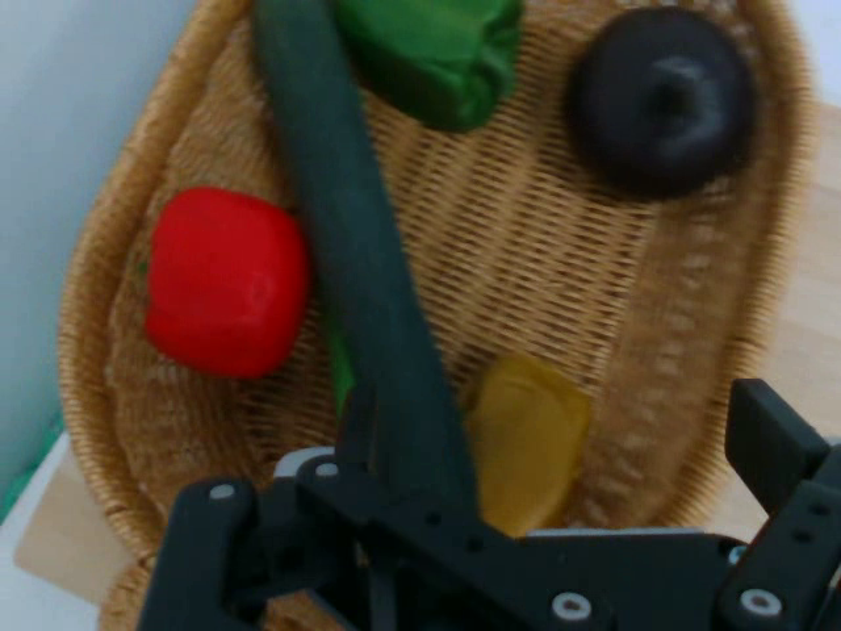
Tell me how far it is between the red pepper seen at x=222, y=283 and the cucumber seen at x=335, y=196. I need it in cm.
5.6 centimetres
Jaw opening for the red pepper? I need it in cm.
6.4 centimetres
